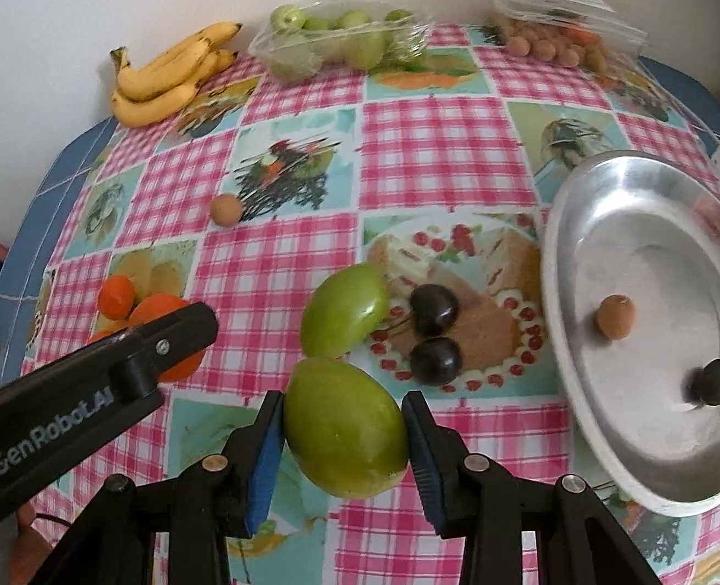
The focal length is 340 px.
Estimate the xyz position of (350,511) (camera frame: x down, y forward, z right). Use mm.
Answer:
(113, 147, -3)

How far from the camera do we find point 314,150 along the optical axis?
255 mm

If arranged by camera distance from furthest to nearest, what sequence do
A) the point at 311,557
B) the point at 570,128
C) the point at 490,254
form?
the point at 570,128 → the point at 490,254 → the point at 311,557

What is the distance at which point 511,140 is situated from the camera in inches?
8.76

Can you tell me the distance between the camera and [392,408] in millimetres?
102

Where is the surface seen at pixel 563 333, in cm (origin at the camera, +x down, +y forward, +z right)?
(1.7, 13.4, 9.4)

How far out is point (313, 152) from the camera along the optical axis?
25.4 centimetres

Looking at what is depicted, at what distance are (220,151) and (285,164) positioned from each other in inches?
3.31

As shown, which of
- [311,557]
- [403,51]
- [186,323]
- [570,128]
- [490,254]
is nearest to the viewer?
[186,323]

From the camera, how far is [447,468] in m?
0.072

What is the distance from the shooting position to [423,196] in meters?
0.216

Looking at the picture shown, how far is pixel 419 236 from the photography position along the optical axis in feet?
0.668

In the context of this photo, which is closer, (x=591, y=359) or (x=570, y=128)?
(x=591, y=359)

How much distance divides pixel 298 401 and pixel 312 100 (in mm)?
282

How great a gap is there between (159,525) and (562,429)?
0.588ft

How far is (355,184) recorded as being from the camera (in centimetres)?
23.1

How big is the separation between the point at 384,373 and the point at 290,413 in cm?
8.2

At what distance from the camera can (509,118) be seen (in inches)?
9.11

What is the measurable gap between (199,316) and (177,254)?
152mm

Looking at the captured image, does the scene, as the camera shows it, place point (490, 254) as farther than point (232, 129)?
No

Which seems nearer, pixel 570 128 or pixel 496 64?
pixel 570 128

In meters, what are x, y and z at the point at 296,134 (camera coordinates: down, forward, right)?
(-0.138, 0.267, -0.053)

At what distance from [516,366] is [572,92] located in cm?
27.1
